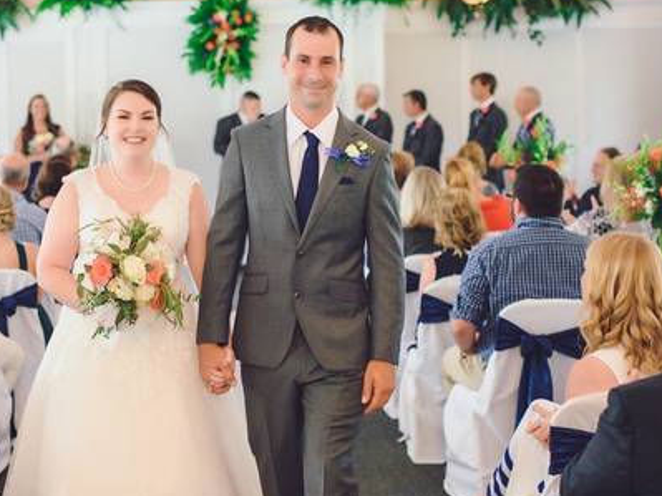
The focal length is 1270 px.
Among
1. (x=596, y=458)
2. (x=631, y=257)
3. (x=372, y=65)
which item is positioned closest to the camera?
(x=596, y=458)

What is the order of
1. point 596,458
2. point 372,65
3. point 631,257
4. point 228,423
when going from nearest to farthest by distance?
point 596,458, point 631,257, point 228,423, point 372,65

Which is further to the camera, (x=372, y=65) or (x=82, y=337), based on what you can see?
(x=372, y=65)

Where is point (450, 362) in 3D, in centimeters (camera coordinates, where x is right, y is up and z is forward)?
(53, -51, 588)

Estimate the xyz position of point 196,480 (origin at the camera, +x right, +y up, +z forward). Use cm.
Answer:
(-44, -76, 416)

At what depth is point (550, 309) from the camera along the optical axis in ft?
15.7

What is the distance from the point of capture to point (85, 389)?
4170 mm

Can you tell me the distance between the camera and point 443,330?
641cm

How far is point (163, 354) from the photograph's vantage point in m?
4.19

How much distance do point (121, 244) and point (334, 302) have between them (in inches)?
28.3

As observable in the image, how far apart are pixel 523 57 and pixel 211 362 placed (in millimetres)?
11952

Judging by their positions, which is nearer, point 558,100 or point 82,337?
point 82,337

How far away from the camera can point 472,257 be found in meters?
5.38

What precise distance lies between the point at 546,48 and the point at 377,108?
3132mm

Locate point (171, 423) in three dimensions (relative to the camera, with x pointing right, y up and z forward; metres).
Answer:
(-0.52, -0.57, 4.15)

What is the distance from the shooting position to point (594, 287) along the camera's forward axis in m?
3.73

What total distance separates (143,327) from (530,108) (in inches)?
349

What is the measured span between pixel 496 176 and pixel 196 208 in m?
8.58

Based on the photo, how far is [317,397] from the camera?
3802 mm

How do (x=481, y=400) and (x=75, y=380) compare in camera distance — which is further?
(x=481, y=400)

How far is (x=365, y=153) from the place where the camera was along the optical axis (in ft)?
12.3

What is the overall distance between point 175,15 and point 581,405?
11.7 metres

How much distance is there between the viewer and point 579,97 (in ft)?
50.3
